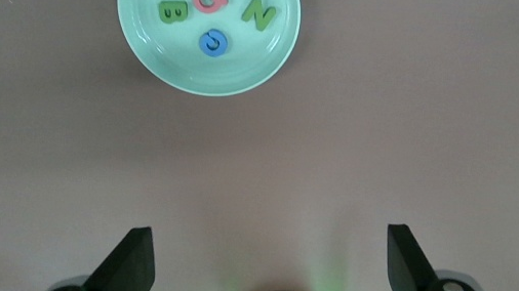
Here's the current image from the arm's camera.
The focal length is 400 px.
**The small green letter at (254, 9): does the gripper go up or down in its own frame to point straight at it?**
up

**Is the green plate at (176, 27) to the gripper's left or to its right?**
left

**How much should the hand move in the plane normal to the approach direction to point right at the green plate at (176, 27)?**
left: 125 millimeters, up: 95 millimeters

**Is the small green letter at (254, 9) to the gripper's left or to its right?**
left

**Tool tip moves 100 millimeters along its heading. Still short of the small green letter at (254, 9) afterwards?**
yes

